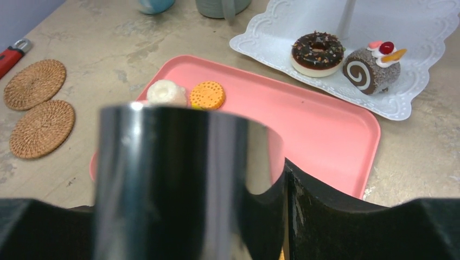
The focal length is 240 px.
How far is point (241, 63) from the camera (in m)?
0.353
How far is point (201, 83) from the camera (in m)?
0.329
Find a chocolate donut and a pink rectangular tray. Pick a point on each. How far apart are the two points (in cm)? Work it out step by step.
Chocolate donut: pixel (317, 53), depth ≈ 29.1 cm
Pink rectangular tray: pixel (328, 129), depth ≈ 28.0 cm
Gap in the image plane ≈ 9.5 cm
Depth gap = 29.1 - 28.0 = 1.1 cm
Straight-line distance = √(gap in the image plane² + depth gap²) = √(9.5² + 1.1²) = 9.6 cm
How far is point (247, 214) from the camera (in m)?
0.071
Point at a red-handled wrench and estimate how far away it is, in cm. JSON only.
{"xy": [14, 51], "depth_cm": 43.3}
